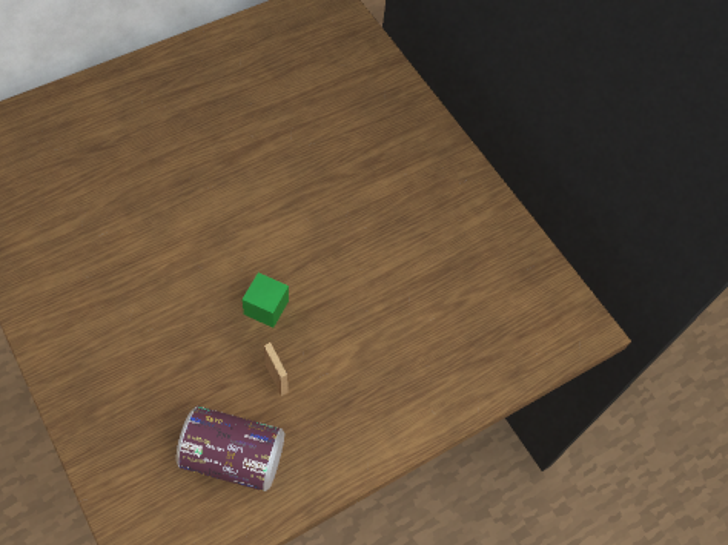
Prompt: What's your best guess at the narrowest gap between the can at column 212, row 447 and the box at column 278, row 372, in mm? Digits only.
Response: 54

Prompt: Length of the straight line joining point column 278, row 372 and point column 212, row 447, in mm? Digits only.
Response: 119

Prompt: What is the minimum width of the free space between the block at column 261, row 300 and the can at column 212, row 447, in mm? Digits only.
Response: 141

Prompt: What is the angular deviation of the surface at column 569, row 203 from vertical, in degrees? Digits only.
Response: 0

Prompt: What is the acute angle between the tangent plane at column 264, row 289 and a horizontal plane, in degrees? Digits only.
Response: 0

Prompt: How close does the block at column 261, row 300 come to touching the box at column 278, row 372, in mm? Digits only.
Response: 48

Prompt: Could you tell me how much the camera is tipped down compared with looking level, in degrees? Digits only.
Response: 61

